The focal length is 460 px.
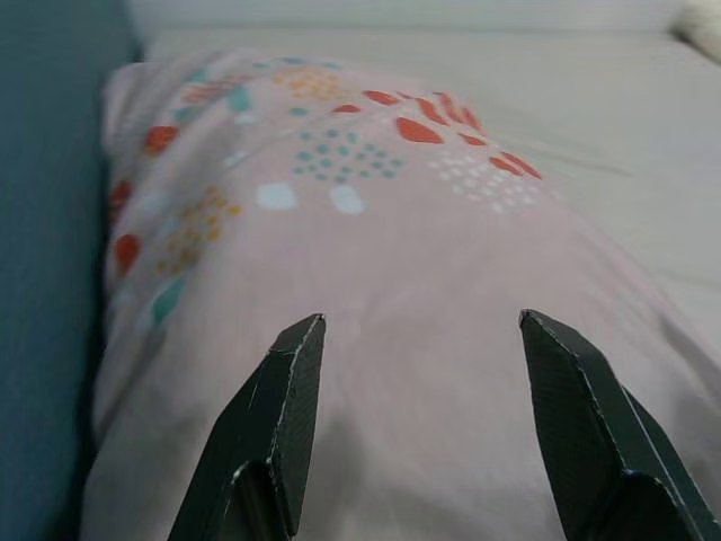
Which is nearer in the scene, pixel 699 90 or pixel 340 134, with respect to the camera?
pixel 340 134

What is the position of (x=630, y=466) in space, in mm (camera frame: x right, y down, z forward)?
(39, 29, 66)

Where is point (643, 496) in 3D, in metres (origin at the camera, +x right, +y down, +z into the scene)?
(0.041, 0.033, 0.066)

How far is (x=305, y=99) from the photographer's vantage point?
31.4 cm

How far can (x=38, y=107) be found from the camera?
0.266 m

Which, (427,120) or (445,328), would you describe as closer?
(445,328)

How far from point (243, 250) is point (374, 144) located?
0.110 m

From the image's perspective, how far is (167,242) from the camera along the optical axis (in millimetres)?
240

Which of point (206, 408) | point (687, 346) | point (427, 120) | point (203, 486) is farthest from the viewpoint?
point (427, 120)

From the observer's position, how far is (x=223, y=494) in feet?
0.207

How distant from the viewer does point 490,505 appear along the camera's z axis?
0.485 ft

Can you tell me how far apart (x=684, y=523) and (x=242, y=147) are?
259mm

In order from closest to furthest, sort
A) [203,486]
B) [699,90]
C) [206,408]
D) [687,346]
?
[203,486] < [206,408] < [687,346] < [699,90]

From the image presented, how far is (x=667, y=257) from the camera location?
1.619 feet

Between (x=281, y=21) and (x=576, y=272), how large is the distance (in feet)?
2.562

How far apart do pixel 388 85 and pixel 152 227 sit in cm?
21.9

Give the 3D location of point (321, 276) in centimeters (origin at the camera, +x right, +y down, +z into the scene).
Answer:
(-1.8, 0.3, 19.6)

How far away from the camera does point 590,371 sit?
8.2 cm

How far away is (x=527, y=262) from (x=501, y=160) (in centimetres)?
10.7

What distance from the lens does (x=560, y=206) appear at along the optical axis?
27.8 centimetres

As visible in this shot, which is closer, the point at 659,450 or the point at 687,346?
the point at 659,450

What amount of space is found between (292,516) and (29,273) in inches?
8.02

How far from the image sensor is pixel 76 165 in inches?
12.26
